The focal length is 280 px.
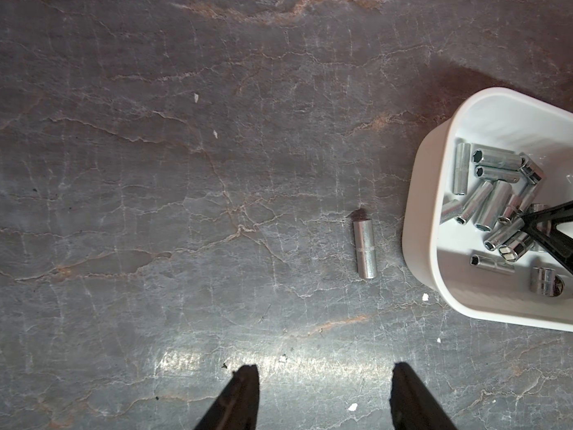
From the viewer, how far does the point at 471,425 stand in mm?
254

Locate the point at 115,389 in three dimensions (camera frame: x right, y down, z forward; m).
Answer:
(-0.125, 0.122, 0.222)

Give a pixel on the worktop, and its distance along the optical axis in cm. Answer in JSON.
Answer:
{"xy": [146, 189], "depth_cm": 22.6}

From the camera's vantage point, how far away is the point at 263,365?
23.4 centimetres

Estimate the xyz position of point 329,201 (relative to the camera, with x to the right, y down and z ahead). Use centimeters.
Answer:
(4.0, -1.1, 24.1)

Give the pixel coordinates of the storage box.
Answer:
[421, 215]

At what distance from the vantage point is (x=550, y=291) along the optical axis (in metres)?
0.247

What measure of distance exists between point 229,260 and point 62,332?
0.122m

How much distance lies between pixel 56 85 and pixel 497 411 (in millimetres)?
475

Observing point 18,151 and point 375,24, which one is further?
point 375,24

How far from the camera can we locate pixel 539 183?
25.8cm

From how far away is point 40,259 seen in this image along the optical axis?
8.62 inches

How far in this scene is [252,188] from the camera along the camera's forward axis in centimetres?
23.4

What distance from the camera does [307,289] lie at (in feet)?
0.780

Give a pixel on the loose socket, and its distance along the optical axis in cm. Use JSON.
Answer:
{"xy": [364, 249], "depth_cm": 23.1}

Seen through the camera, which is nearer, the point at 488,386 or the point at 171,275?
the point at 171,275

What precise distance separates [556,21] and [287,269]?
38.3 cm

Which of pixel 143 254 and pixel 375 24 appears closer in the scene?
pixel 143 254

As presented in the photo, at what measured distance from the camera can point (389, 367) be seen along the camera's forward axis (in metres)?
0.245

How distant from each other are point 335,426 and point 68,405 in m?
0.206
